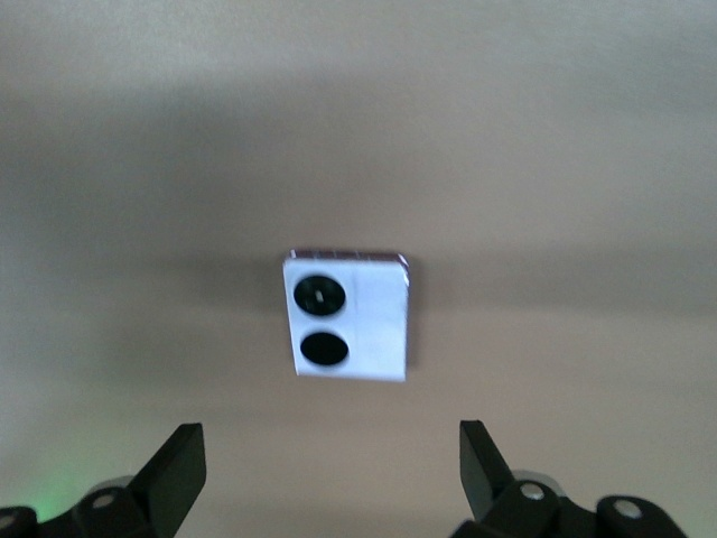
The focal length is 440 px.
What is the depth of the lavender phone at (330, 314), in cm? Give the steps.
Real span ≈ 7.4 cm
Opposite edges: (288, 313), (408, 317)
Span in the image = √((408 - 288)² + (317 - 313)²) = 120 px
Depth = focal length × real span / span in the image = 440 × 7.4 / 120 = 27.1 cm
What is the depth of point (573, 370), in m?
0.280
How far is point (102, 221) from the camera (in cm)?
27.6
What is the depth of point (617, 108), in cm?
20.8
